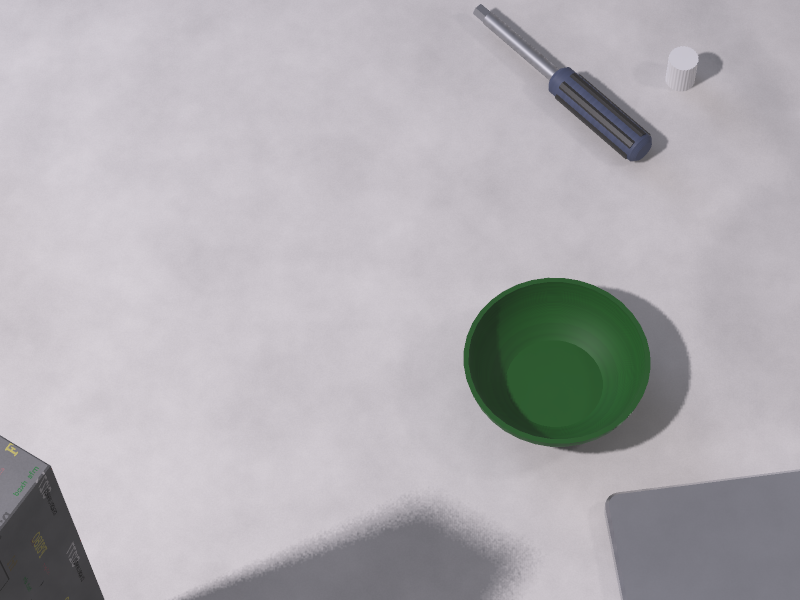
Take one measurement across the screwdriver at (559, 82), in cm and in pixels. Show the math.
Real size ≈ 2.0 cm
Opposite edges: (551, 92), (571, 69)
Size in the image = √((571 − 551)² + (92 − 69)²) = 30 px
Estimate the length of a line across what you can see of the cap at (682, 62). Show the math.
Real size ≈ 2.8 cm
Opposite edges: (678, 90), (685, 47)
Size in the image = √((685 − 678)² + (90 − 47)²) = 44 px
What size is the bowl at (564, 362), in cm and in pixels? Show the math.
Real size ≈ 10.9 cm
Opposite edges: (464, 362), (649, 362)
Size in the image = 649 − 464 = 185 px
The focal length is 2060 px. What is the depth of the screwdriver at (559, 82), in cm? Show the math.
Depth = focal length × real size ÷ size in the image = 2060 × 2.0 ÷ 30 = 137.3 cm
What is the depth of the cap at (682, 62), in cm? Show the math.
Depth = focal length × real size ÷ size in the image = 2060 × 2.8 ÷ 44 = 131.1 cm
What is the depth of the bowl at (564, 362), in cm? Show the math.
Depth = focal length × real size ÷ size in the image = 2060 × 10.9 ÷ 185 = 121.4 cm
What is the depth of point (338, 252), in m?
1.289
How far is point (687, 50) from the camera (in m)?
1.330
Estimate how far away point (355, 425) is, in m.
1.231
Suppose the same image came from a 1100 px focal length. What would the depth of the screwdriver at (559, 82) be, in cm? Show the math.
Depth = focal length × real size ÷ size in the image = 1100 × 2.0 ÷ 30 = 73.3 cm
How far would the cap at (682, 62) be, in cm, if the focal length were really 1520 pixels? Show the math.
Depth = focal length × real size ÷ size in the image = 1520 × 2.8 ÷ 44 = 96.7 cm
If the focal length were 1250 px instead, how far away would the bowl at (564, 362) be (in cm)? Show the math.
Depth = focal length × real size ÷ size in the image = 1250 × 10.9 ÷ 185 = 73.6 cm
